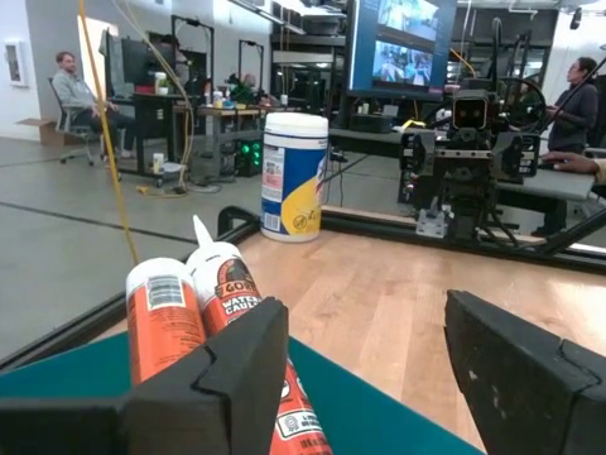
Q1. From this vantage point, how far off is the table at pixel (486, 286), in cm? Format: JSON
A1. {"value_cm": 58.5}

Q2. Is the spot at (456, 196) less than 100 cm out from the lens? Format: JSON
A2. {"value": true}

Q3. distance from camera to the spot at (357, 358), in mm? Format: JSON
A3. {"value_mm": 407}

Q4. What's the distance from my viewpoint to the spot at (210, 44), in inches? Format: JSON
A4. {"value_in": 212.6}

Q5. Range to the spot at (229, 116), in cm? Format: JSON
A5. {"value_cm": 512.0}

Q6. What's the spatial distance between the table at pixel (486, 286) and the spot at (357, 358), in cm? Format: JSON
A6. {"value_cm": 28.3}

